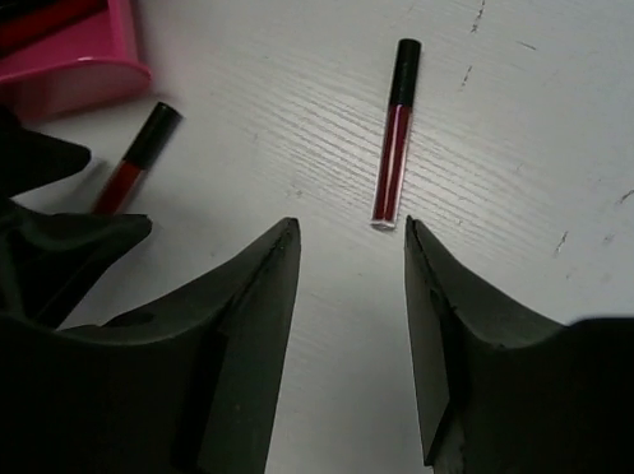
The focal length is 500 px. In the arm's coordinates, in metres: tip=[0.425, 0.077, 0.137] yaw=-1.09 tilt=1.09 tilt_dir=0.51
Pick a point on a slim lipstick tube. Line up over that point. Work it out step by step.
Slim lipstick tube: pixel (405, 78)
Spot straight below the gripper: (375, 253)
Gap right in the image ≈ 0.017 m
Gap up in the image ≈ 0.093 m
Image right, in the arm's axes = (cos(yaw), sin(yaw)) = (cos(-1.09), sin(-1.09)) = (0.462, -0.887)
Image up, in the arm's axes = (-sin(yaw), cos(yaw)) = (0.887, 0.462)
Move = gap right × image right + gap up × image up = 0.017 × (0.462, -0.887) + 0.093 × (0.887, 0.462) = (0.090, 0.028) m
New position = tip + move = (0.425, 0.077) + (0.090, 0.028) = (0.515, 0.105) m
Distance to move = √(0.090² + 0.028²) = 0.094 m
Lined up already (within 0.02 m)? 0.094 ≥ 0.02, so no
